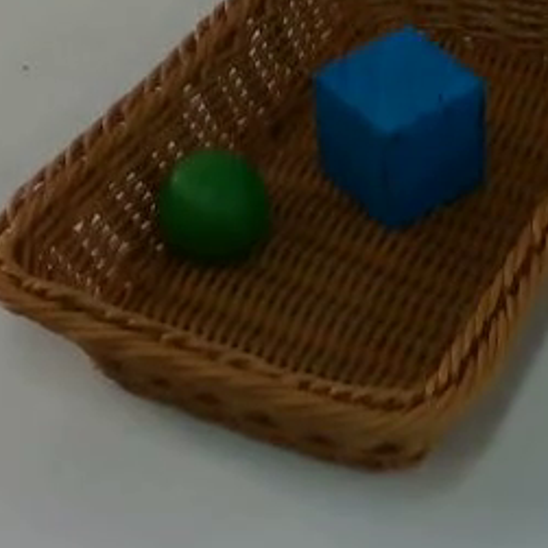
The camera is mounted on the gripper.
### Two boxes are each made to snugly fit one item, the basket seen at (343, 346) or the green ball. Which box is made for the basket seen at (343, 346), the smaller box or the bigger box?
the bigger box

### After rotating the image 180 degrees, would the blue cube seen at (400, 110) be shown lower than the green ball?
yes

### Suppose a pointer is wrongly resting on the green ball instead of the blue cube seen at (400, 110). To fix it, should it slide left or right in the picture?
right

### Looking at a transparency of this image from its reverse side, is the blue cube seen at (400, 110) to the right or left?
left

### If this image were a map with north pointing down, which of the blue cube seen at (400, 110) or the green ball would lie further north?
the green ball

